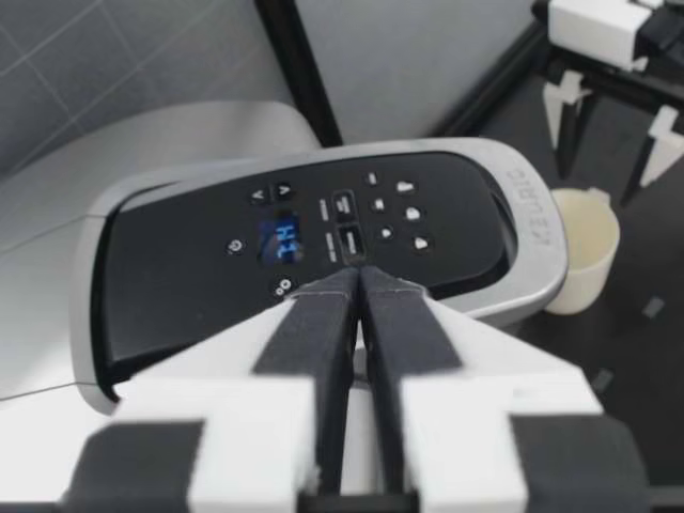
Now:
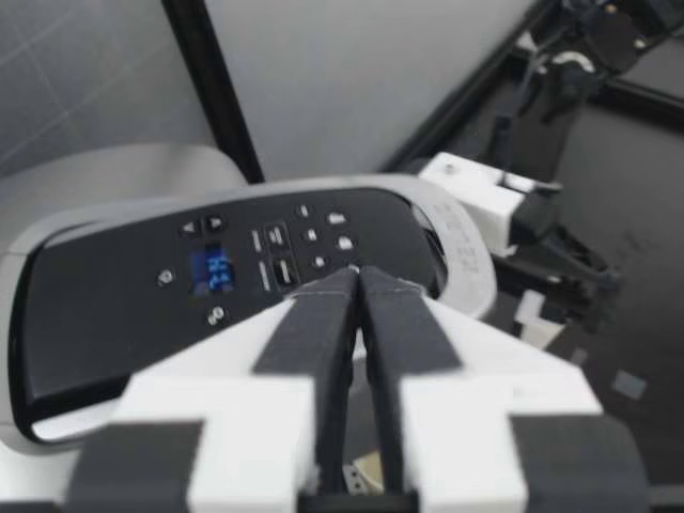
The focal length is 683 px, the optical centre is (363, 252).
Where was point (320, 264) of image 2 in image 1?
[386, 236]
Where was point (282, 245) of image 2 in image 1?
[349, 215]
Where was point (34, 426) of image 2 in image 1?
[115, 387]
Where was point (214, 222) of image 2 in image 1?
[282, 190]
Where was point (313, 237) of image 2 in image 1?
[381, 207]
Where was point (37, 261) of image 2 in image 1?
[115, 225]
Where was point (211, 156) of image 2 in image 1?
[280, 113]
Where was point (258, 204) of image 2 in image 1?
[326, 170]
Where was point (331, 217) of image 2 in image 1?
[400, 186]
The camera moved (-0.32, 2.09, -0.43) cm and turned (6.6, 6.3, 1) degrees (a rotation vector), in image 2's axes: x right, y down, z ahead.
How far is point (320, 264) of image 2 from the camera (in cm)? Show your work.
Same point in image 1: (386, 236)
Lens distortion: small
With the camera's turn undone = (386, 236) rotated by (-6.6, -6.3, -1) degrees = (311, 315)
Shift in y = 315 − 264 = 51 px
Pixels from centre = 315 − 252 = 63 px
Depth = (focal length × move down − pixels from centre × move ahead) ÷ shift = (683 × 2.09 − 63 × (-0.43)) ÷ 51 = (1427.47 − (-27.09)) ÷ 51 = 1454.56 ÷ 51 = 28.5 cm
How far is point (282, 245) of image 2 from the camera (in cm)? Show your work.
Same point in image 1: (349, 215)
Lens distortion: small
With the camera's turn undone = (349, 215) rotated by (-6.6, -6.3, -1) degrees = (273, 295)
Shift in y = 295 − 245 = 50 px
Pixels from centre = 295 − 252 = 43 px
Depth = (focal length × move down − pixels from centre × move ahead) ÷ shift = (683 × 2.09 − 43 × (-0.43)) ÷ 50 = (1427.47 − (-18.49)) ÷ 50 = 1445.96 ÷ 50 = 28.9 cm
